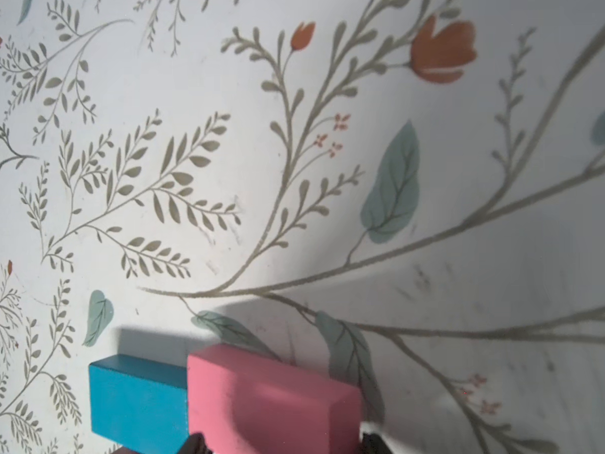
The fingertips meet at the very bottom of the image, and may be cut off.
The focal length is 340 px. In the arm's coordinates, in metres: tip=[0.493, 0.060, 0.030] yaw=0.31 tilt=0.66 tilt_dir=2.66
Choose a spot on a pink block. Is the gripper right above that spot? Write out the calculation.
Pink block: at (273, 424)
Where the gripper would land: (288, 452)
Gap right in the image ≈ -0.003 m
Gap up in the image ≈ 0.008 m
Image right, in the arm's axes = (cos(yaw), sin(yaw)) = (cos(0.31), sin(0.31)) = (0.952, 0.305)
Image up, in the arm's axes = (-sin(yaw), cos(yaw)) = (-0.305, 0.952)
Move = gap right · image right + gap up · image up = -0.003 · (0.952, 0.305) + 0.008 · (-0.305, 0.952) = (-0.005, 0.007) m
Goal = tip + move = (0.493, 0.060) + (-0.005, 0.007) = (0.488, 0.067) m
Distance to move = √((-0.005)² + 0.007²) = 0.009 m
Lined up (within 0.02 m)? 0.009 < 0.02, so yes
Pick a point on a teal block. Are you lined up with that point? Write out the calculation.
Teal block: at (136, 406)
Where the gripper would land: (288, 452)
Gap right in the image ≈ -0.071 m
Gap up in the image ≈ -0.005 m (measured in the arm's xy plane; from this camera angle, the point appears above the landing spot)
Image right, in the arm's axes = (cos(yaw), sin(yaw)) = (cos(0.31), sin(0.31)) = (0.952, 0.305)
Image up, in the arm's axes = (-sin(yaw), cos(yaw)) = (-0.305, 0.952)
Move = gap right · image right + gap up · image up = -0.071 · (0.952, 0.305) + (-0.005) · (-0.305, 0.952) = (-0.066, -0.026) m
Goal = tip + move = (0.493, 0.060) + (-0.066, -0.026) = (0.427, 0.034) m
Distance to move = √((-0.066)² + (-0.026)²) = 0.071 m
Lined up (within 0.02 m)? 0.071 ≥ 0.02, so no
